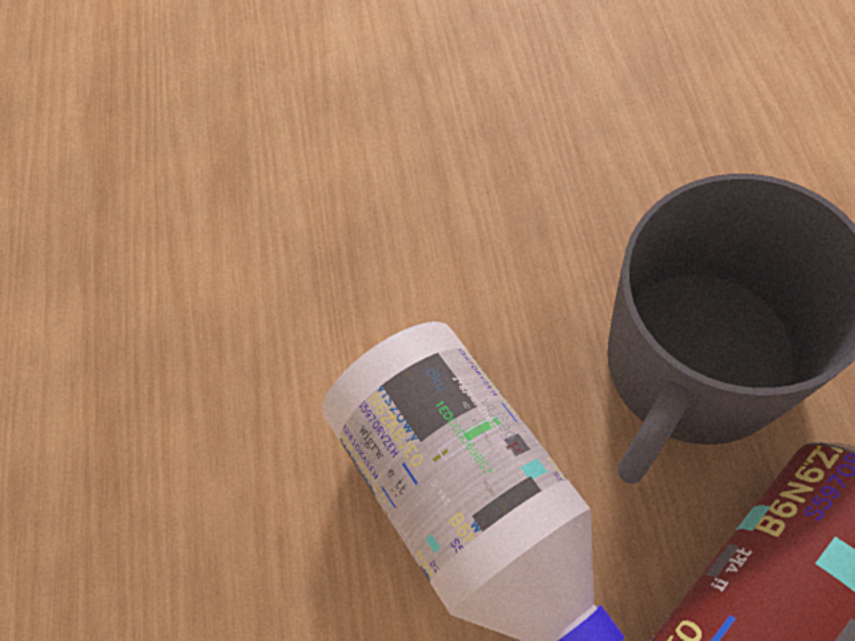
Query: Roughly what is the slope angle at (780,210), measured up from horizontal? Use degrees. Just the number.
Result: 89
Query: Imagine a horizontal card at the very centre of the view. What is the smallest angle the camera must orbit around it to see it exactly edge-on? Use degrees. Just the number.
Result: 66
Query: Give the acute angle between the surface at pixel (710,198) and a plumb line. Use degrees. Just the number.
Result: 0
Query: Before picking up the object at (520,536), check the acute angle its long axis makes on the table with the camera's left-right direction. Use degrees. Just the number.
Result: 56
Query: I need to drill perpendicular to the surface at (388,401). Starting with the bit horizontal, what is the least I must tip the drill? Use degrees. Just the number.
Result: 78
